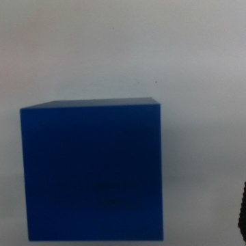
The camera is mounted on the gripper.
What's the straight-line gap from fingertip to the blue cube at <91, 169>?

2.1cm

